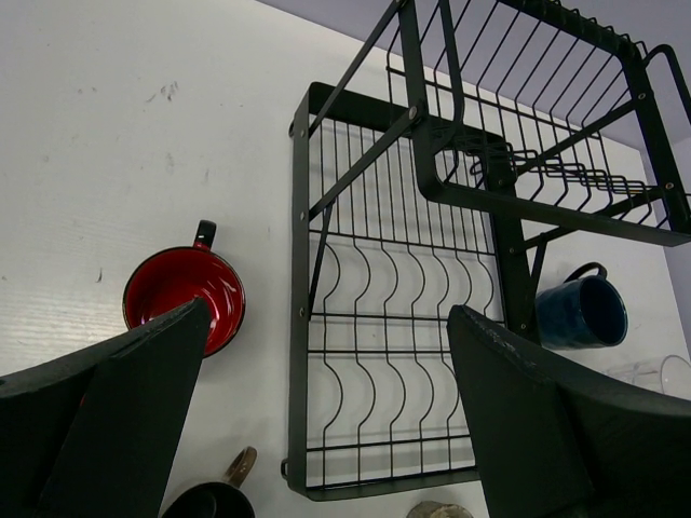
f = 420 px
Find how much deeper point (678, 302) is than point (259, 187) in this image.
Answer: 0.295 m.
Compute the norm of the vector from point (329, 325) to point (374, 472).
Answer: 0.156 m.
depth of point (625, 69)
Answer: 0.407 m.
Could you work out the distance between point (625, 69) and point (678, 302)?
Answer: 0.555 m.
